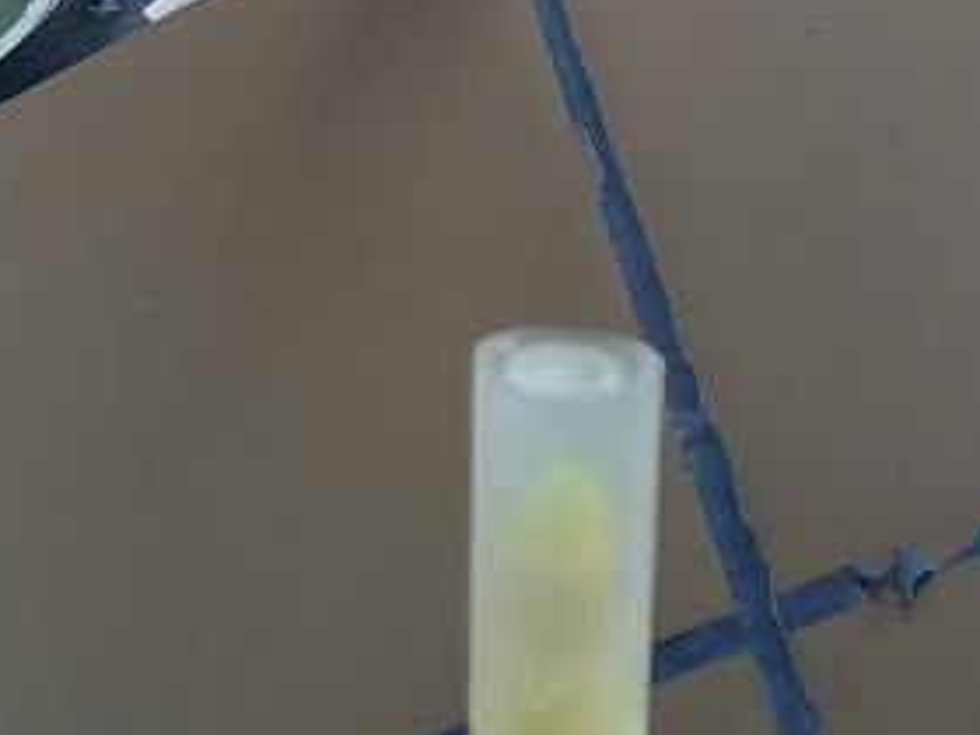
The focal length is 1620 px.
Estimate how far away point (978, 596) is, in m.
0.339
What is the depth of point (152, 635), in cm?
45.1
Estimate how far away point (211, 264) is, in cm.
56.5
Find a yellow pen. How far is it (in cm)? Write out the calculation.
Location: (565, 397)
Endpoints: (469, 658), (648, 661)
Apparent size = sqrt((648 - 469)**2 + (661 - 658)**2) = 179 px
True size ~ 1.5 cm
Distance from the camera = focal length * true size / apparent size = 1620 * 1.5 / 179 = 13.6 cm
